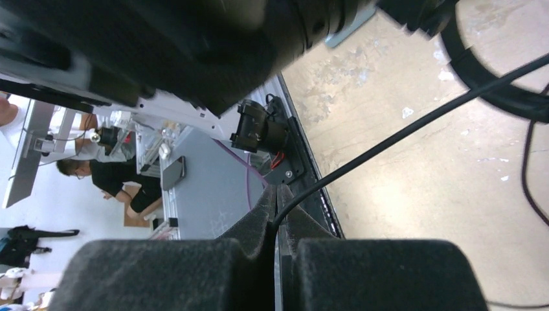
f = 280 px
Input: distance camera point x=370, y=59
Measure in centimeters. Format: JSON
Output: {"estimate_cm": 48.4}
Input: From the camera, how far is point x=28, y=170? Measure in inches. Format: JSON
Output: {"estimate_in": 40.1}
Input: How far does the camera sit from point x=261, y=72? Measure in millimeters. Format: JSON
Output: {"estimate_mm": 112}
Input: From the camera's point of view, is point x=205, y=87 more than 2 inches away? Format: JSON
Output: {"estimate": true}
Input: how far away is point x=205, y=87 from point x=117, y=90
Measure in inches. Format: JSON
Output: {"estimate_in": 1.6}
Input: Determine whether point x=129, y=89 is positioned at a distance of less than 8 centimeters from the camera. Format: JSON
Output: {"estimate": false}
